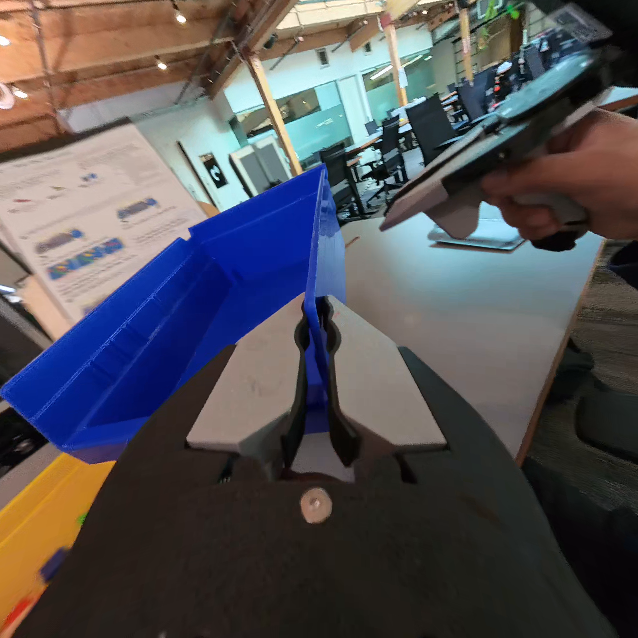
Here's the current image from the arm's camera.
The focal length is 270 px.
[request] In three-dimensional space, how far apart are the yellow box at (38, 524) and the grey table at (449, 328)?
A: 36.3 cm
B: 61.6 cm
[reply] B: 61.6 cm
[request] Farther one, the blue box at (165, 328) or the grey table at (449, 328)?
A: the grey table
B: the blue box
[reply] A: the grey table
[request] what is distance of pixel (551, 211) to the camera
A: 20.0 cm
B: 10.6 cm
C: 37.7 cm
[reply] A: 20.0 cm
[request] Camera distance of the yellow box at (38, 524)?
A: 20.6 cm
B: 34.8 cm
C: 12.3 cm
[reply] B: 34.8 cm
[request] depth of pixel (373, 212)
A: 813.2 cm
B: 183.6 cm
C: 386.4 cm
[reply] C: 386.4 cm
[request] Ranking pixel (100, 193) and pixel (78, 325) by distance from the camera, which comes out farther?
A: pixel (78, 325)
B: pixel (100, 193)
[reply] B: pixel (100, 193)
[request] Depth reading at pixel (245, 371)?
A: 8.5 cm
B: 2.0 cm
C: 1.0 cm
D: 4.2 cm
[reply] A: 8.5 cm
